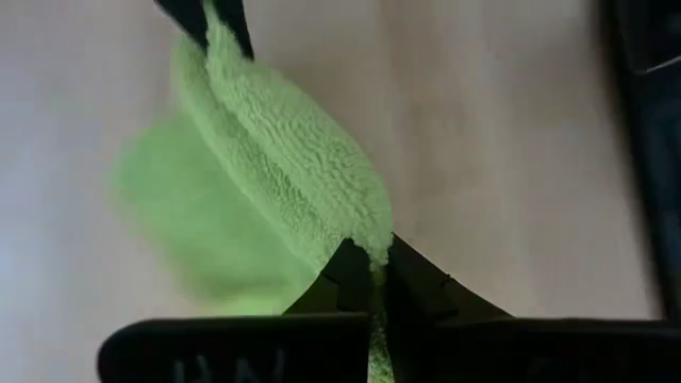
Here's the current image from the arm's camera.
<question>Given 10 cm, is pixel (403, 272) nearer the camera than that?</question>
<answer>Yep</answer>
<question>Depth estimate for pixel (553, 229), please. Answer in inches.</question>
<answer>6.2 in</answer>
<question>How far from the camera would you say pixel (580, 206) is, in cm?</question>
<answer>15.6 cm</answer>
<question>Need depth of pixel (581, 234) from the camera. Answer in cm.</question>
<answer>15.6 cm</answer>
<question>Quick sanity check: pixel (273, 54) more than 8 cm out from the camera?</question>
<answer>Yep</answer>
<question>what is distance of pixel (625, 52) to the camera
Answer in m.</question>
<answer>0.151 m</answer>
